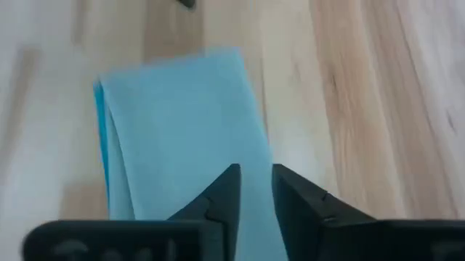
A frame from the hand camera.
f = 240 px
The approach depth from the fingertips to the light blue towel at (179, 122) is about 5.7 centimetres.
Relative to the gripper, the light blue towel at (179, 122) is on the left.
